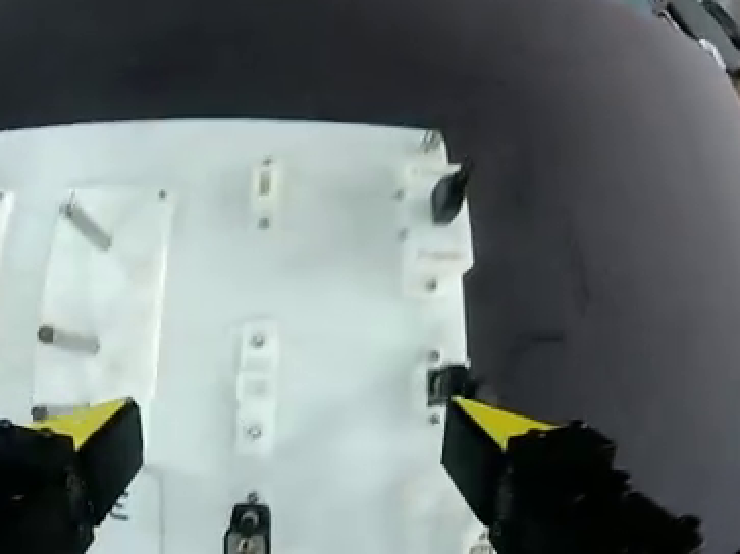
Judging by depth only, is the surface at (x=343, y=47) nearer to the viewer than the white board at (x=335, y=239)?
no
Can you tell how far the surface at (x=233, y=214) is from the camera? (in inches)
Roughly 7.7 inches from the viewpoint.
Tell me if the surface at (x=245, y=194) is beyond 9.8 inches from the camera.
no
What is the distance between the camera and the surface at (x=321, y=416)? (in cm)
17.8 centimetres or so.
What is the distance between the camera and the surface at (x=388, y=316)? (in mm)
Estimated at 194 millimetres.
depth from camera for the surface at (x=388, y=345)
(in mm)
It's 191 millimetres away.
